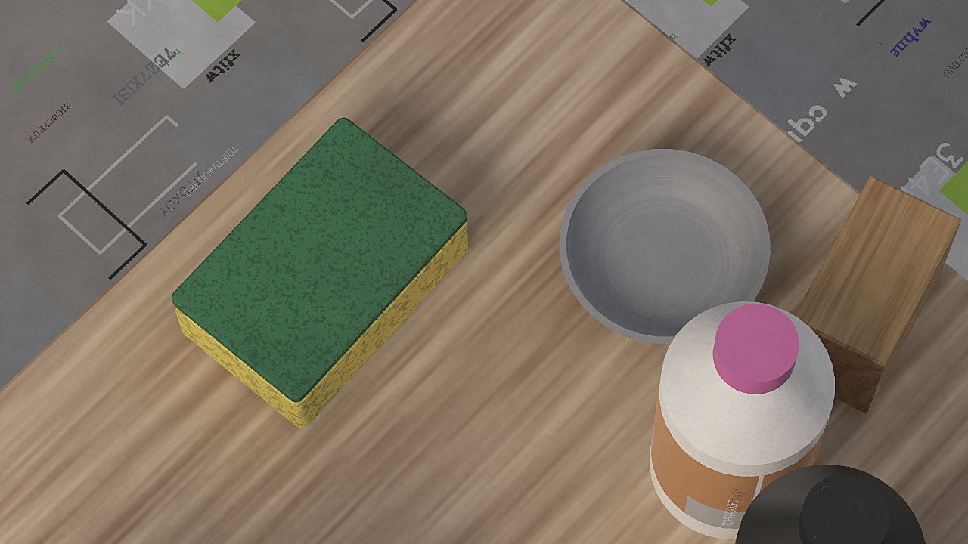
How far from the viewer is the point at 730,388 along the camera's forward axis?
100.5 cm

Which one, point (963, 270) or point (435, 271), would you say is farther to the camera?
point (963, 270)

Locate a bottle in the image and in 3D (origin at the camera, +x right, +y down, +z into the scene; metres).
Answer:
(736, 412), at (0.092, 0.051, 1.008)

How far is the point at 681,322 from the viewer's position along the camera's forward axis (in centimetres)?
113.8

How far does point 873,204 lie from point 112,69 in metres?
1.057

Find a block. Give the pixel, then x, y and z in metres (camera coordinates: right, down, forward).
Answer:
[876, 285], at (0.153, 0.005, 1.087)

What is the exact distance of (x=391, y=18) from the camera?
207.1cm

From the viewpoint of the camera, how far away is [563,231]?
3.732ft

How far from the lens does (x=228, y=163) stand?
2.028 meters

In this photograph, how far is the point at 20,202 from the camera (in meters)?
2.018

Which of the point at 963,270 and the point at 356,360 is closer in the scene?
the point at 356,360

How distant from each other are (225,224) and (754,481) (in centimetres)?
26.2

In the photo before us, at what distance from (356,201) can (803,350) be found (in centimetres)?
20.7

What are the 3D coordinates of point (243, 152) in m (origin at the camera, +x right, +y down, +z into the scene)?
(-0.175, -0.088, 2.031)

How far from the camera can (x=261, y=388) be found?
3.670ft

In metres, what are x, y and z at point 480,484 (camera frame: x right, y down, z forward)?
(-0.001, 0.086, 1.119)

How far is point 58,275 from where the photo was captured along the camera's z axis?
1.996m

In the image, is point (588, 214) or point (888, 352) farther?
point (588, 214)

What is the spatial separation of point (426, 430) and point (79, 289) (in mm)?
906
